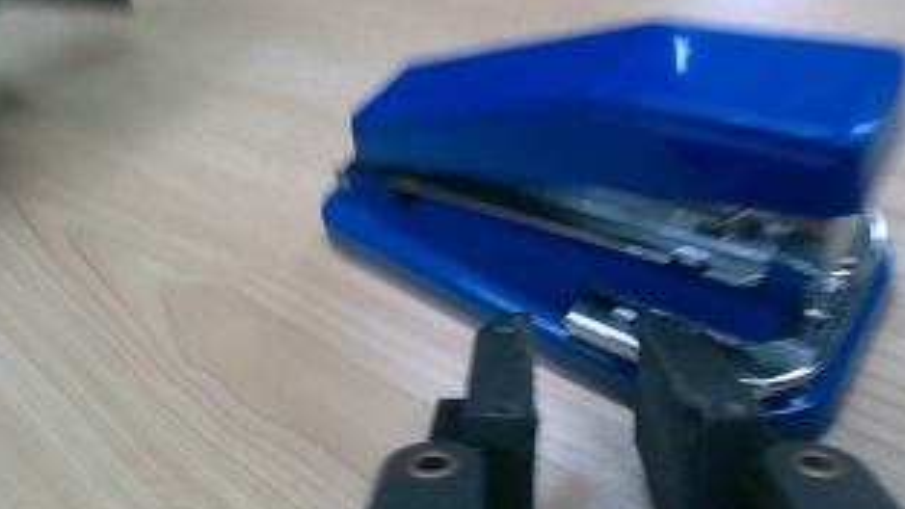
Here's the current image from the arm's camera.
To set a cup down right next to the blue lid, which side of the image should it go on, left or right? Answer: right
Does the left side of the frame lie nearer to the blue lid than the right side does? Answer: no
Which vertical edge of the picture, right or left, is nearest to the blue stapler? Answer: right
